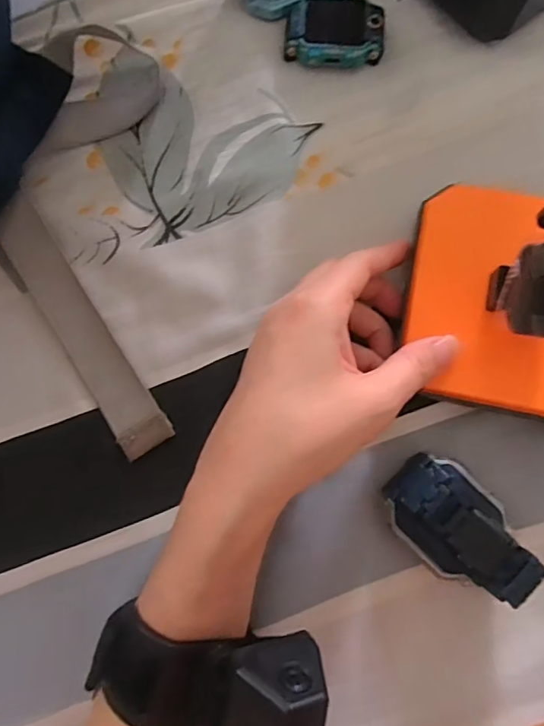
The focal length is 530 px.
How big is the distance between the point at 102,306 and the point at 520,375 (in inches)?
8.00

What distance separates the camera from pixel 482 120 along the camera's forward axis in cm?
27.1

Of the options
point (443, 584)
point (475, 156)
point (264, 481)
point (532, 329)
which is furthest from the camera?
point (475, 156)

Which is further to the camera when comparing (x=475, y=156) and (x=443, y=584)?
(x=475, y=156)

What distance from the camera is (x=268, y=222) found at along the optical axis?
27.1 centimetres

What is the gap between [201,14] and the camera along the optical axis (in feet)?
0.964

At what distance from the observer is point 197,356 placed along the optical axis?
0.263 metres

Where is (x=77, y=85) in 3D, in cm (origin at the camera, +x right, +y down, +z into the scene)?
(-10.9, -15.5, 28.5)

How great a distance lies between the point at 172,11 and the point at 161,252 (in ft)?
0.483

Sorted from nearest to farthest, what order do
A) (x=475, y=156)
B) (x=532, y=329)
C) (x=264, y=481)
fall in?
(x=264, y=481), (x=532, y=329), (x=475, y=156)

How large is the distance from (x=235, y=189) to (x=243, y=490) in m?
0.162

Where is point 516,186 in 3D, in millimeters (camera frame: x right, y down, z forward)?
(127, -92, 272)

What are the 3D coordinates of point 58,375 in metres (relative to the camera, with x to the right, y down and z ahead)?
(-0.107, 0.006, 0.264)

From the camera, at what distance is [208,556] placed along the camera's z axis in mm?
194

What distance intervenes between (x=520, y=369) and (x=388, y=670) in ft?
0.485

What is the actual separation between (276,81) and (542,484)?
0.250 m

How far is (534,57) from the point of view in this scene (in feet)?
0.915

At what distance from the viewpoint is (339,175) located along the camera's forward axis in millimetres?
278

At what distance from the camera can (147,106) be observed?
0.288m

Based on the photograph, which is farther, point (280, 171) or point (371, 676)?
point (280, 171)

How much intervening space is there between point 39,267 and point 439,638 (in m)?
0.262

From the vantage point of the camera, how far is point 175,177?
0.920ft

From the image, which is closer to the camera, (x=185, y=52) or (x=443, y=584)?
(x=443, y=584)
